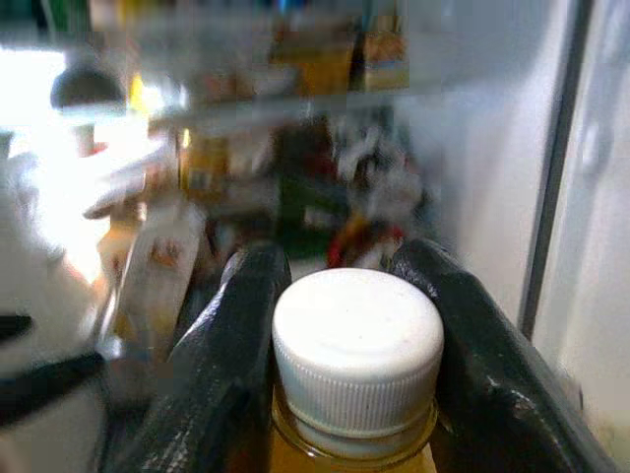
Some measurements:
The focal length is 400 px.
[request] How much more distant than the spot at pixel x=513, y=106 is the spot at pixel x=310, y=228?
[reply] 147 millimeters
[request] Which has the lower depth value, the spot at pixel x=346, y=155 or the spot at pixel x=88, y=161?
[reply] The spot at pixel x=88, y=161
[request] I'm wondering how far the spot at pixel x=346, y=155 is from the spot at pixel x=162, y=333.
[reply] 324 millimeters
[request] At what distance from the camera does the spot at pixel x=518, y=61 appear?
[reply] 374 millimeters
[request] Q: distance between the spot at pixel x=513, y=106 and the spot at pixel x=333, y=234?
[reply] 258 millimeters
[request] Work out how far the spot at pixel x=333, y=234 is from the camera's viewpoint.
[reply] 537 millimeters
